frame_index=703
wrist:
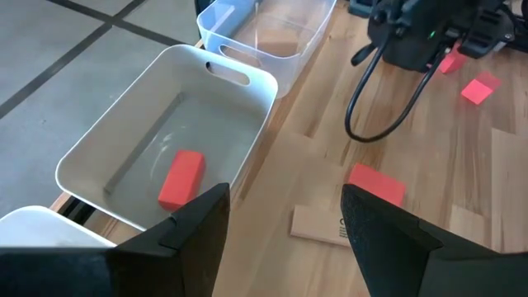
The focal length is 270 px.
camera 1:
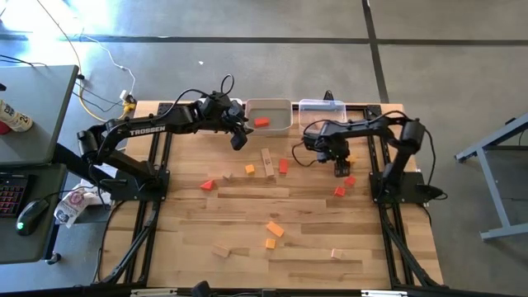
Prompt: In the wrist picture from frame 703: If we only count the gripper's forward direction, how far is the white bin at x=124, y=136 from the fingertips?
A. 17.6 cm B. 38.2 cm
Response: A. 17.6 cm

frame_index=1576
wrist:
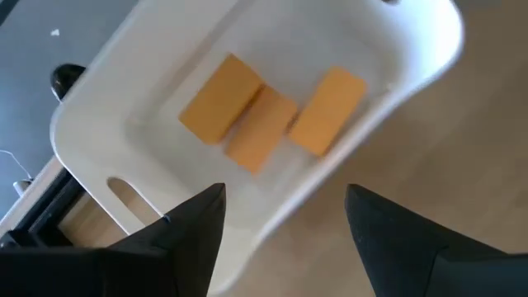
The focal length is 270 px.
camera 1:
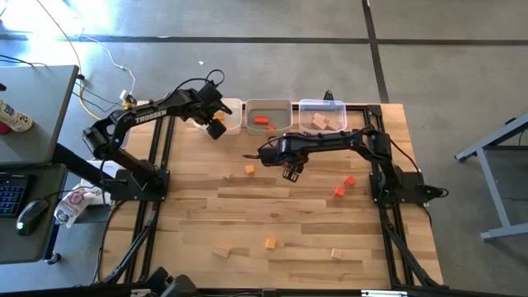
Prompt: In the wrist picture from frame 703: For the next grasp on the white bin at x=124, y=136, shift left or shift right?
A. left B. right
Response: A. left

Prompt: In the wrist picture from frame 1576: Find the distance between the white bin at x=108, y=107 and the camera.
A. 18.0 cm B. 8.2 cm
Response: A. 18.0 cm

